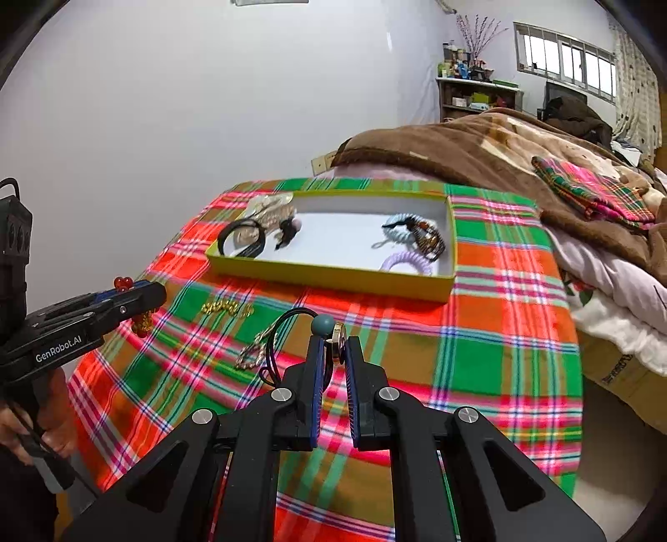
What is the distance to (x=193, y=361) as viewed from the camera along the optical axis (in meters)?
0.217

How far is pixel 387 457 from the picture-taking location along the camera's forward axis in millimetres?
136

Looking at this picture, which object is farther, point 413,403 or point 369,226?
point 369,226

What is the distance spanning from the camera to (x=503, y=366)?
0.160m

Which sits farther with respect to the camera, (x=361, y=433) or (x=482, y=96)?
(x=482, y=96)

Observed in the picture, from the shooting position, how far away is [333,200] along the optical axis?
350mm

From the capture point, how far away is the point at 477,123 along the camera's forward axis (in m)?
0.648

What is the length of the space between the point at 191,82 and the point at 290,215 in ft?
2.712

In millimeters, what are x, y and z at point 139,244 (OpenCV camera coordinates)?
(-728, -136, 766)

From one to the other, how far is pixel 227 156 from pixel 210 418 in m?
1.060

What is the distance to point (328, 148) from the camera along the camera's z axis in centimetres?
121.2

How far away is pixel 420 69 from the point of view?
54.19 inches

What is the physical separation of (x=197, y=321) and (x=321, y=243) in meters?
0.173

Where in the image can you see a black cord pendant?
[339,334]

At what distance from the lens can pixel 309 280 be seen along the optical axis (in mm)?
253

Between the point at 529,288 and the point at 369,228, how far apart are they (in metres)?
0.202

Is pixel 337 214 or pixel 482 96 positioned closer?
pixel 337 214

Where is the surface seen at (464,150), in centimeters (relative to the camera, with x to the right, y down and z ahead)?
(31.7, -30.9, 49.3)
